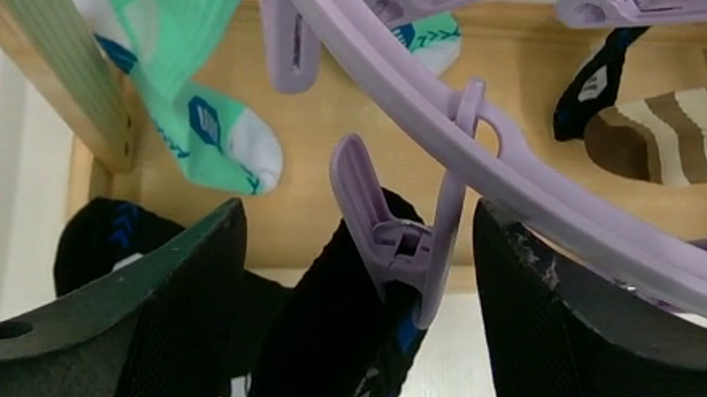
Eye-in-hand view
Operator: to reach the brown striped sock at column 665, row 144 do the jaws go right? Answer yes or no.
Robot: Yes
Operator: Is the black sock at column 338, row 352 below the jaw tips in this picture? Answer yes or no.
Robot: Yes.
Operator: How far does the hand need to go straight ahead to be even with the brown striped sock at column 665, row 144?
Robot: Estimated 189 millimetres.
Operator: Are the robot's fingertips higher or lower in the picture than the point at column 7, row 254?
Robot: In the picture, the robot's fingertips appear higher than the point at column 7, row 254.
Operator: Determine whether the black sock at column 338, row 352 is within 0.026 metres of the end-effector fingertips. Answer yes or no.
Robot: No
